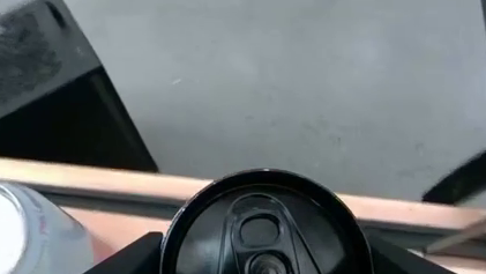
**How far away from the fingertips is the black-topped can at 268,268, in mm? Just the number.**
12

